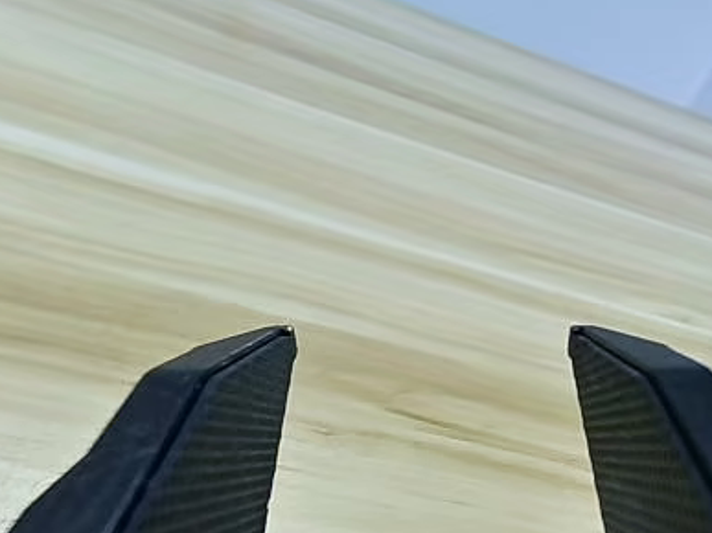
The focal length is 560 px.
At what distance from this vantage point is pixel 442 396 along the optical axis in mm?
204

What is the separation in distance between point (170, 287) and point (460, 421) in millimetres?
118

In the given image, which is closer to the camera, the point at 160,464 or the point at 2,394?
the point at 160,464

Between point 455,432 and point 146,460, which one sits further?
point 455,432

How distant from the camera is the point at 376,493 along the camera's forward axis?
166 millimetres

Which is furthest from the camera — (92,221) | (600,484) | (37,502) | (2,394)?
(92,221)

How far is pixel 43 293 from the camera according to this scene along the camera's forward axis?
0.670ft

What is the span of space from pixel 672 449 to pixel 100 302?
7.59 inches

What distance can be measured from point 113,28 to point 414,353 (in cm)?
31.7

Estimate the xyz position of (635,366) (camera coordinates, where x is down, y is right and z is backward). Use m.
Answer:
(0.013, 0.037, -0.068)

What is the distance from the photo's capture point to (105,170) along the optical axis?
0.891 feet

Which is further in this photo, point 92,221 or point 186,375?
point 92,221

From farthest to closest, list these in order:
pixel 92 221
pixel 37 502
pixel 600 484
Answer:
pixel 92 221 > pixel 600 484 > pixel 37 502

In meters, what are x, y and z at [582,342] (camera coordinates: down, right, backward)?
(0.013, 0.038, -0.089)

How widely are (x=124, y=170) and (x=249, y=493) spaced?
0.224 m

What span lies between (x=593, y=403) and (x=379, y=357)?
13.2 centimetres

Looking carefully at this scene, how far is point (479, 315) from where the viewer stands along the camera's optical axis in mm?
247

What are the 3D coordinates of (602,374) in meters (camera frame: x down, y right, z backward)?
(0.016, 0.037, -0.080)

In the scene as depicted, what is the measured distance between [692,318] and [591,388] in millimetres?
251

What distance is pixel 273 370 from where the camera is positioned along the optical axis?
0.094m

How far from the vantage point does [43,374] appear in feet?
0.586

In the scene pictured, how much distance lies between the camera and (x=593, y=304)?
10.87 inches

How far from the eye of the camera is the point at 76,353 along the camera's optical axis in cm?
18.7
